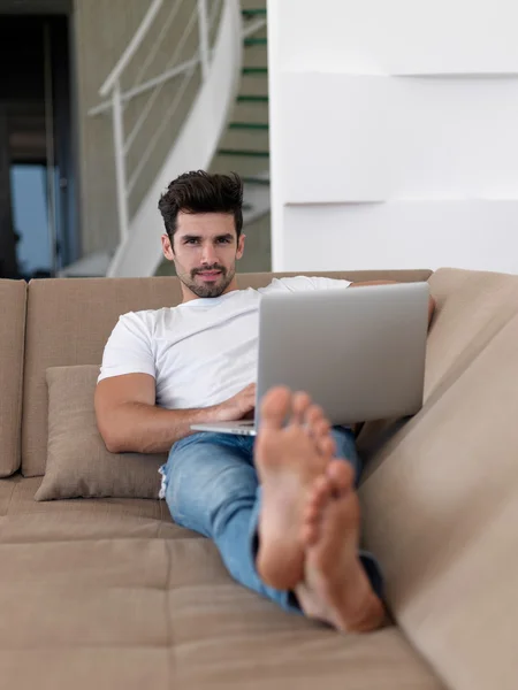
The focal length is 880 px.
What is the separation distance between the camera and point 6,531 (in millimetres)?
1563

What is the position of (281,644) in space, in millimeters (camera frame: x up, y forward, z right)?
(-367, 1072, 27)

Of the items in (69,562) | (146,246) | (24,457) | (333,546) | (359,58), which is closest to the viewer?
(333,546)

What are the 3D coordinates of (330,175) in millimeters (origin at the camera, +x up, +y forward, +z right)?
(630, 3248, 267)

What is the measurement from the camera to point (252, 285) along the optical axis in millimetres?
2191

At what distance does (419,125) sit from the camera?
129 inches

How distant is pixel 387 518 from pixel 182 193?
0.97 metres

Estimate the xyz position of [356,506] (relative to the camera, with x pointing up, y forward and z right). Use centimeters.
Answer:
(-19, 101, 11)

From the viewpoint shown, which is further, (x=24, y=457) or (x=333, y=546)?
(x=24, y=457)

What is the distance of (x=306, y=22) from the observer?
316cm

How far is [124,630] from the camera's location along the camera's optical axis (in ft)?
3.71

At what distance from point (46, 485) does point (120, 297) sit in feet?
1.69

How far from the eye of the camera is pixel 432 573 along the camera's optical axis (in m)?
1.18

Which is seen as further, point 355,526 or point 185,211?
point 185,211

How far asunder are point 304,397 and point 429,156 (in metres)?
2.47

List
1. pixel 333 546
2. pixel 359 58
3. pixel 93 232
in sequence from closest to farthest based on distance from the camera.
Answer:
pixel 333 546 → pixel 359 58 → pixel 93 232

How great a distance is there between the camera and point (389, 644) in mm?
1083

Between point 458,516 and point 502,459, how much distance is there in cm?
11

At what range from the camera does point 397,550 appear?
4.19 ft

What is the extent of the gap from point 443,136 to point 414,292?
200 centimetres

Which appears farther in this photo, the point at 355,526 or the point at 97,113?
the point at 97,113

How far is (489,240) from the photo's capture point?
11.0 feet

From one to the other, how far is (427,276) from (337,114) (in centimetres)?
114
